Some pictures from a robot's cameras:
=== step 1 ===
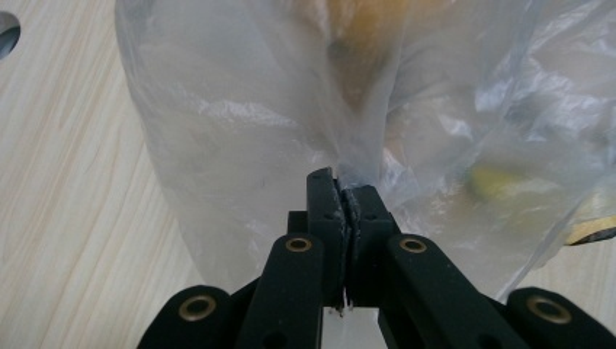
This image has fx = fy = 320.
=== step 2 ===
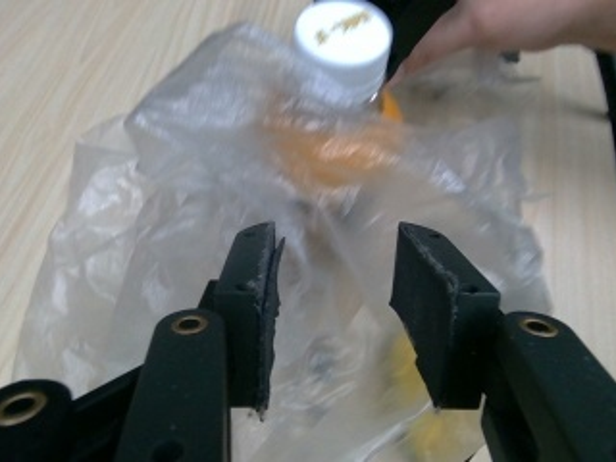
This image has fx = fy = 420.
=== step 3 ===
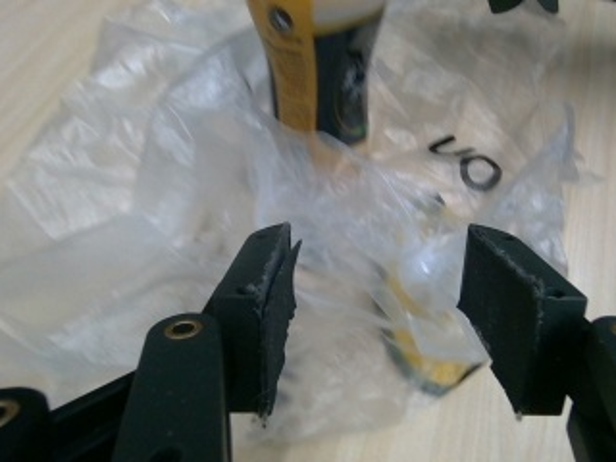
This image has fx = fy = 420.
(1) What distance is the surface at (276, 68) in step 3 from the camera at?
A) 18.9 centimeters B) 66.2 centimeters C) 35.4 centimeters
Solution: A) 18.9 centimeters
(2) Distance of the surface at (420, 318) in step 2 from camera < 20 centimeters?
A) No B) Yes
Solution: B) Yes
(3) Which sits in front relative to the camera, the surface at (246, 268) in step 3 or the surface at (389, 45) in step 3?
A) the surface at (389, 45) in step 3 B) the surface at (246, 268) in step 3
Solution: B) the surface at (246, 268) in step 3
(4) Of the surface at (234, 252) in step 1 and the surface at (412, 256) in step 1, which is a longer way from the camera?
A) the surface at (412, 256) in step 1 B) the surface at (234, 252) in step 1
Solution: B) the surface at (234, 252) in step 1
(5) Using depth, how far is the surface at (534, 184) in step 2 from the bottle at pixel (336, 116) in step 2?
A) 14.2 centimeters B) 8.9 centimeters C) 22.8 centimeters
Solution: C) 22.8 centimeters
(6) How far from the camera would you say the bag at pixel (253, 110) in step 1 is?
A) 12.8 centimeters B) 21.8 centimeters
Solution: B) 21.8 centimeters
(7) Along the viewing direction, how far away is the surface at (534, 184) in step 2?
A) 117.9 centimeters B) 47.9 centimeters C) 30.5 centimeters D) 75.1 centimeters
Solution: C) 30.5 centimeters
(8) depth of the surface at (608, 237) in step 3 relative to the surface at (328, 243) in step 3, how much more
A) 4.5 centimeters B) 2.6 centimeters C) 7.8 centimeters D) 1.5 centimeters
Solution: A) 4.5 centimeters
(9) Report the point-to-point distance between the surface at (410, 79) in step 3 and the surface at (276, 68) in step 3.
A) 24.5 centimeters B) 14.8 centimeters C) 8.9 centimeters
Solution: B) 14.8 centimeters
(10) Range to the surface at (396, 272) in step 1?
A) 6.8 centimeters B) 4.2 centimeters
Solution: A) 6.8 centimeters
